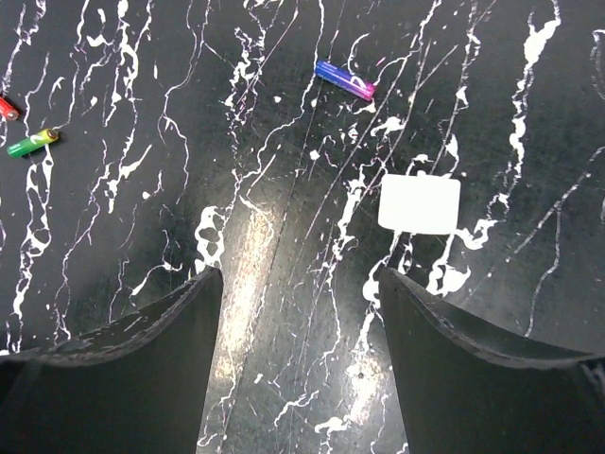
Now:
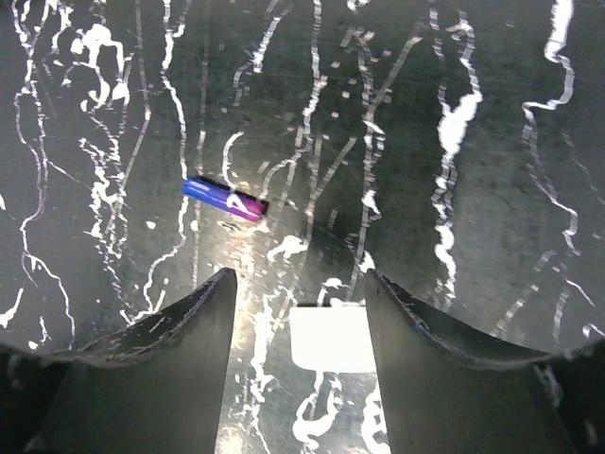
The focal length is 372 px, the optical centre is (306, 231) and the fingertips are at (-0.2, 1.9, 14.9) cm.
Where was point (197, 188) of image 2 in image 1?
[328, 67]
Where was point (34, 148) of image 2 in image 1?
[195, 33]
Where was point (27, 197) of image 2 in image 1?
[179, 69]
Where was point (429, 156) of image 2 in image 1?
[514, 63]
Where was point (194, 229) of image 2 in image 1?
[313, 105]
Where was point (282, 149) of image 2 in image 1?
[398, 49]
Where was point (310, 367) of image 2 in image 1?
[391, 227]
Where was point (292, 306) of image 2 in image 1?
[384, 175]
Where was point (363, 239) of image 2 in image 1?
[451, 124]
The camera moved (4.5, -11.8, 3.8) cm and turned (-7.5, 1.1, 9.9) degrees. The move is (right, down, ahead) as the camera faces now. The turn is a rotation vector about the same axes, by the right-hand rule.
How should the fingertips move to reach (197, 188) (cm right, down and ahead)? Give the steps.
Same point in image 1: (328, 67)
Lens distortion: small
Without the rotation = (328, 67) rotated by (7.5, -1.1, -9.9) degrees = (287, 4)
Parallax in y = 4 − 188 = -184 px
Pixels from centre = 4 − 231 = -227 px
Depth = (focal length × move down − pixels from centre × move ahead) / parallax = (372 × (-11.8) − (-227) × 3.8) / (-184) = (-4389.6 − (-862.6)) / (-184) = -3527 / (-184) = 19.2 cm
Right of the camera = (x − centre x) × depth / focal length = (197 − 306) × 19.2 / 372 = -5.6 cm
Down from the camera = (y − centre y) × depth / focal length = (188 − 231) × 19.2 / 372 = -2.2 cm
From the fingertips = (right, down, depth) − fingertips = (-5.6, -2.2, 19.2) − (-0.2, 1.9, 14.9) = (-5.4, -4.1, 4.3) cm
Would closing now pinch that exact spot? no
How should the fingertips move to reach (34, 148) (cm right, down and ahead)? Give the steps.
Same point in image 1: (195, 33)
Lens distortion: small
Without the rotation = (195, 33) rotated by (7.5, -1.1, -9.9) degrees = (138, -10)
Parallax in y = -10 − 148 = -158 px
Pixels from centre = -10 − 231 = -241 px
Depth = (focal length × move down − pixels from centre × move ahead) / parallax = (372 × (-11.8) − (-241) × 3.8) / (-158) = (-4389.6 − (-915.8)) / (-158) = -3473.8 / (-158) = 22.0 cm
Right of the camera ≈ -16.3 cm
Down from the camera ≈ -4.9 cm
From the fingertips = (right, down, depth) − fingertips = (-16.3, -4.9, 22.0) − (-0.2, 1.9, 14.9) = (-16.1, -6.8, 7.1) cm
Would closing now pinch that exact spot? no
